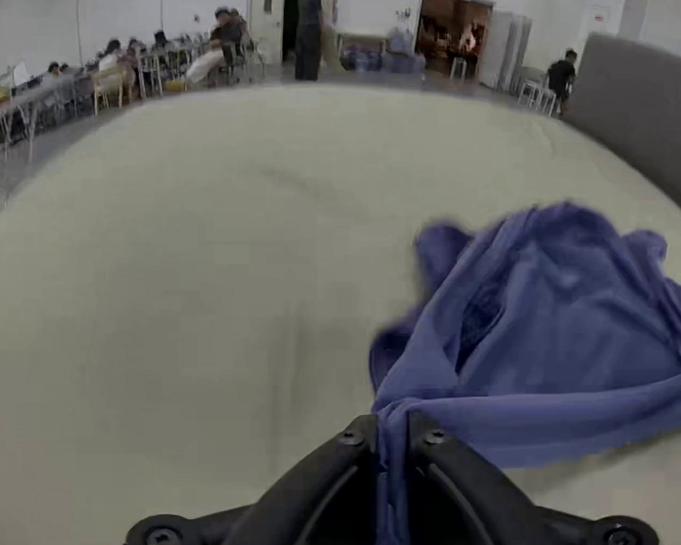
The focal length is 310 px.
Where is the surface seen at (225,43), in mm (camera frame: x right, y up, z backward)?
(-1700, 3097, -3316)

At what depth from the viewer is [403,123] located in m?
0.703

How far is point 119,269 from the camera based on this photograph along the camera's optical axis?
30.1cm

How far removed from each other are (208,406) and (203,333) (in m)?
0.067

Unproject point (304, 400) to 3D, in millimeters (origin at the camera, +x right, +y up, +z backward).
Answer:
(-27, -89, -203)

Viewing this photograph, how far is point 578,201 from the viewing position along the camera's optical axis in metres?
0.452

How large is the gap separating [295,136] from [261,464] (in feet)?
1.931

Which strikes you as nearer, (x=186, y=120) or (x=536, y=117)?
(x=186, y=120)

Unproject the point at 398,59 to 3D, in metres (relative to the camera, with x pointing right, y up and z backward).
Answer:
(0.951, 4.113, -4.940)

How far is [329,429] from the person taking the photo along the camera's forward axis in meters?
0.187

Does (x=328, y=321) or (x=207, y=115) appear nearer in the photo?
(x=328, y=321)

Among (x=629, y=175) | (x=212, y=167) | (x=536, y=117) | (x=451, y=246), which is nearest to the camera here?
(x=451, y=246)

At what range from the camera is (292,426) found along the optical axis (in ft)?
0.618

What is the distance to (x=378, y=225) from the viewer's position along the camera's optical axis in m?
0.358

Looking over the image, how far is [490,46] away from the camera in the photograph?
4.880 meters

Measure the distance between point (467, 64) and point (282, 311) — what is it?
26.788 ft

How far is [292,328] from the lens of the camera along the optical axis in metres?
0.249

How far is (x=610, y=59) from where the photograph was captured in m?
0.704

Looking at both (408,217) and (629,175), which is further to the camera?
(629,175)

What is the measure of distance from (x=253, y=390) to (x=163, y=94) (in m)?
5.266

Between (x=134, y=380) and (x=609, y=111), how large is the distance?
5.070 ft

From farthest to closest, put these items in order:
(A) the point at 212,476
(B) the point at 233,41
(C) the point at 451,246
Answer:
(B) the point at 233,41
(C) the point at 451,246
(A) the point at 212,476

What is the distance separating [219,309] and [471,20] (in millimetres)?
8029
